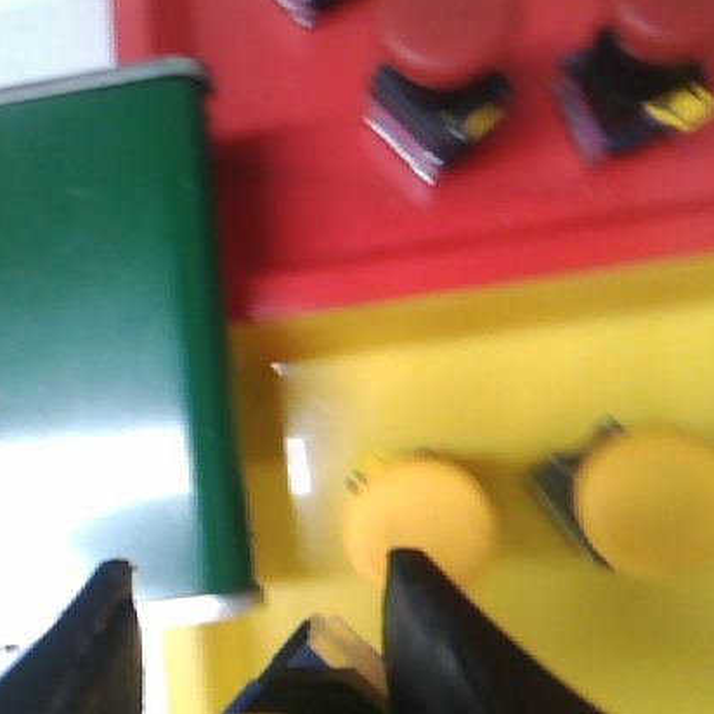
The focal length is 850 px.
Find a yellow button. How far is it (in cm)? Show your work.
Position in the image: (659, 494)
Edges: (634, 430), (681, 570)
Apparent span = sqrt((681 - 634)**2 + (570 - 430)**2) = 148 px
Real span ~ 3.4 cm
Depth = focal length * real span / apparent span = 850 * 3.4 / 148 = 19.5 cm
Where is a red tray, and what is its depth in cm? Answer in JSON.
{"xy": [331, 226], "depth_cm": 29.9}
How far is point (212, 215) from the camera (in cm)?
24.2
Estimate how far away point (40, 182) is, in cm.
24.3
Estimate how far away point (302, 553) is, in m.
0.29
